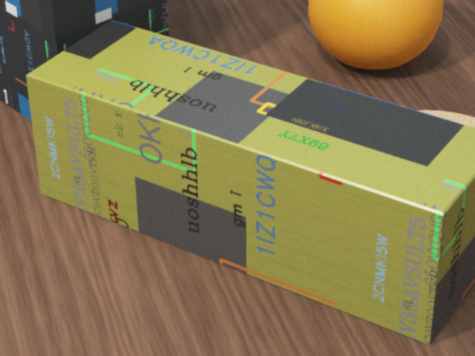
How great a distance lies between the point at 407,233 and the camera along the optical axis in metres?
0.480

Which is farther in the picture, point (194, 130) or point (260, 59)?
point (260, 59)

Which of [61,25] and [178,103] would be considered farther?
[61,25]

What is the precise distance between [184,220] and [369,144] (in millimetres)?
97

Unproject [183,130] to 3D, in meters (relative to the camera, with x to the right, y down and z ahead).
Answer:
(-0.023, -0.021, 0.520)

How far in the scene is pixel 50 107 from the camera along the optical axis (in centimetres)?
56.0

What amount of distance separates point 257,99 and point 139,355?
12.5 centimetres

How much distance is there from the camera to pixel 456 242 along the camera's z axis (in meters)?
0.492

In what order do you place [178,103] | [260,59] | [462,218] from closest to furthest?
[462,218] → [178,103] → [260,59]

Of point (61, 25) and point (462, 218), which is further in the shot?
point (61, 25)

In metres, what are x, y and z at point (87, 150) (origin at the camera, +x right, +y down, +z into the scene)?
(-0.070, -0.013, 0.561)

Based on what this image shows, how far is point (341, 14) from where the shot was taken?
0.658m

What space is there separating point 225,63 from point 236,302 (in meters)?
0.114

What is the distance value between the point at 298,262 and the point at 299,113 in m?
0.065

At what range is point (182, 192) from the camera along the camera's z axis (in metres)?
0.540

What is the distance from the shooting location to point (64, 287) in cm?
53.8

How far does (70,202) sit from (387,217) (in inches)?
6.98

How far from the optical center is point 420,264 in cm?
48.4

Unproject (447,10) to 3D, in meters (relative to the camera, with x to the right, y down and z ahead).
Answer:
(0.132, -0.106, 0.759)

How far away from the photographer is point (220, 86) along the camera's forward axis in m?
0.547

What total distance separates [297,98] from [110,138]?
0.087 metres

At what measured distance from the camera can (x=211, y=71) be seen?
55.8 cm

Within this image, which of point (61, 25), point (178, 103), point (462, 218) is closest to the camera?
point (462, 218)
